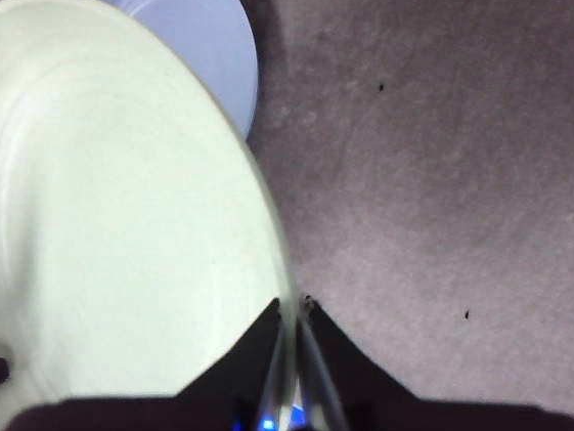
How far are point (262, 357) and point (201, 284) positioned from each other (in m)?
0.074

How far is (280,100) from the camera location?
1.182ft

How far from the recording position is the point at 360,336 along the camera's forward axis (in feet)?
1.146

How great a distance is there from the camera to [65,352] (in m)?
0.202

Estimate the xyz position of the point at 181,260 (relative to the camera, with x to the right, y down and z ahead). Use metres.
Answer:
(-0.037, 0.016, 0.165)

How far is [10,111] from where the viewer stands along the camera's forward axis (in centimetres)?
18.0

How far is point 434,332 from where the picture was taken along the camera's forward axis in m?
0.325

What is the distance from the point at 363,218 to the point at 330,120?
0.077m

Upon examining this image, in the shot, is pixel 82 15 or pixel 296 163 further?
pixel 296 163

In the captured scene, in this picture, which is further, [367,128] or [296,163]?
[296,163]

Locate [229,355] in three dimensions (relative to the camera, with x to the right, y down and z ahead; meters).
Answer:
(-0.012, 0.029, 0.095)

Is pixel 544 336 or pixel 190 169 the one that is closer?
pixel 190 169

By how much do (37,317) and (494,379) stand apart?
279 millimetres

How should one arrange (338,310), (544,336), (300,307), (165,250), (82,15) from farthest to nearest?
(338,310) → (544,336) → (165,250) → (82,15) → (300,307)

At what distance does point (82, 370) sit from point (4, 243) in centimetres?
6.4

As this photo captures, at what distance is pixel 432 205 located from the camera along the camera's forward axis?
0.317 metres

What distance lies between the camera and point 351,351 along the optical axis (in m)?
0.099

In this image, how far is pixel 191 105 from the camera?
0.469 ft

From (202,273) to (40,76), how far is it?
9.1 centimetres

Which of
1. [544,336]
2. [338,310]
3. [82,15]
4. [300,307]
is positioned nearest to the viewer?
[300,307]

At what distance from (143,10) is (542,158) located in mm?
339

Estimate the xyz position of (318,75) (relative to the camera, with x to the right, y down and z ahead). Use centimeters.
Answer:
(2.4, -10.4, 34.5)

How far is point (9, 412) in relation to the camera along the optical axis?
0.204 metres
